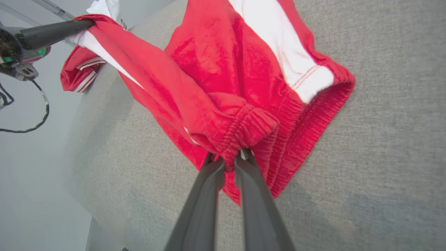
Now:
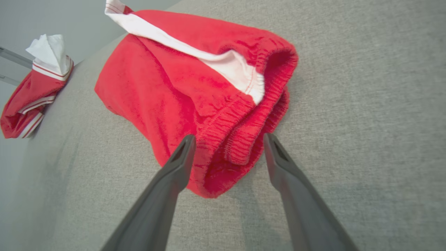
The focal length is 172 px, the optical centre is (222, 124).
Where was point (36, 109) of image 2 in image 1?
[91, 67]
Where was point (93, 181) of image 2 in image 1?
[140, 134]
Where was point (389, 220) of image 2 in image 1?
out of view
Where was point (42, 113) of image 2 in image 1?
[96, 72]
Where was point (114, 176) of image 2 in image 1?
[161, 132]
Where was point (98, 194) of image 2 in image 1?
[144, 147]
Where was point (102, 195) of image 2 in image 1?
[148, 147]
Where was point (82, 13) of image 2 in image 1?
out of view
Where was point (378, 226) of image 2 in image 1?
out of view
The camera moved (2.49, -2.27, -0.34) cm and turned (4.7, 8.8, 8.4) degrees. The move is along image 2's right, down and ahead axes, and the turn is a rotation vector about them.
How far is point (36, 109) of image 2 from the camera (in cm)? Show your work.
Same point in image 1: (91, 67)
Lens distortion: too large to triangulate
Depth ≈ 40.7 cm
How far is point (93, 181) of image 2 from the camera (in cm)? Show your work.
Same point in image 1: (140, 134)
Lens distortion: small
With the camera's turn undone = (140, 134) rotated by (-4.7, -8.8, -8.4) degrees = (107, 165)
Disparity in y = 165 - 181 = -16 px
Pixels from centre = 165 - 124 = 41 px
Depth = (focal length × move down - pixels from centre × move ahead) / disparity = (172 × (-2.27) - 41 × (-0.34)) / (-16) = (-390.44 - (-13.94)) / (-16) = -376.5 / (-16) = 23.5 cm
